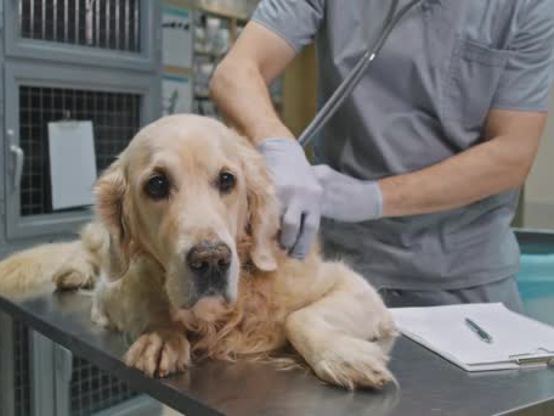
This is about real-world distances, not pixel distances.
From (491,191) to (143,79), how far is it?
1.66 m

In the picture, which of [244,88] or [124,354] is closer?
[124,354]

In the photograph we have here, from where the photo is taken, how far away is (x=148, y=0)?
8.86 feet

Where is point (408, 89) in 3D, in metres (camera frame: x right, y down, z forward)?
(0.27, -0.24, 1.44)

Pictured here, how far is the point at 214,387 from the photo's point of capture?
0.85m

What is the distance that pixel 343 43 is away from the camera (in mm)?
1465

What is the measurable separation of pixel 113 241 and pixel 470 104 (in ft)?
2.61

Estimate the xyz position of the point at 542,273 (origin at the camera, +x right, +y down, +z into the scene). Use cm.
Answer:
(100, 25, 266)

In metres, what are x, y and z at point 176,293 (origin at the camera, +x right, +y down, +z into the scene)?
(-0.13, 0.11, 0.91)

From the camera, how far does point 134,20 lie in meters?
2.71

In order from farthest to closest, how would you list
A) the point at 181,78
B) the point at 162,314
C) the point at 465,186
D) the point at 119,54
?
1. the point at 181,78
2. the point at 119,54
3. the point at 465,186
4. the point at 162,314

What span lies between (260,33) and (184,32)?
1812mm

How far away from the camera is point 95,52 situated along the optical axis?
2.47 m

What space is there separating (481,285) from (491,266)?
4cm

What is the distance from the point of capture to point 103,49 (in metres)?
2.55

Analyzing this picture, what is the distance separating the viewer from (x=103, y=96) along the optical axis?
8.72 feet

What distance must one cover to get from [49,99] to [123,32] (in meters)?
0.45

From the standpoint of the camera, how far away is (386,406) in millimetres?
776

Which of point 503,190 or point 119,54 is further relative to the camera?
point 119,54

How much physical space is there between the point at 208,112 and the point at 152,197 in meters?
2.53

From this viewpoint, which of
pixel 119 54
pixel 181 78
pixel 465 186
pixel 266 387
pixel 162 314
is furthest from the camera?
pixel 181 78

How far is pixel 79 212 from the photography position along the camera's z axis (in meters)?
2.53

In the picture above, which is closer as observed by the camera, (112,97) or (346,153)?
(346,153)
